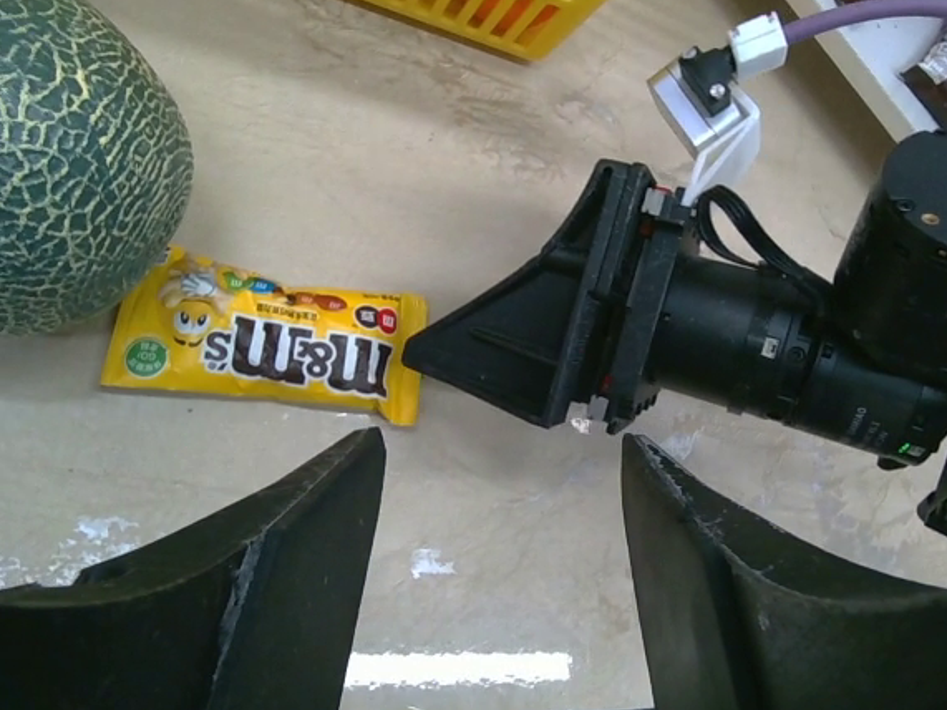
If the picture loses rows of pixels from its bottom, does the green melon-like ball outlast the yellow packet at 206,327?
yes
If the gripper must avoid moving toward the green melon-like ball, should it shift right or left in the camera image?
right
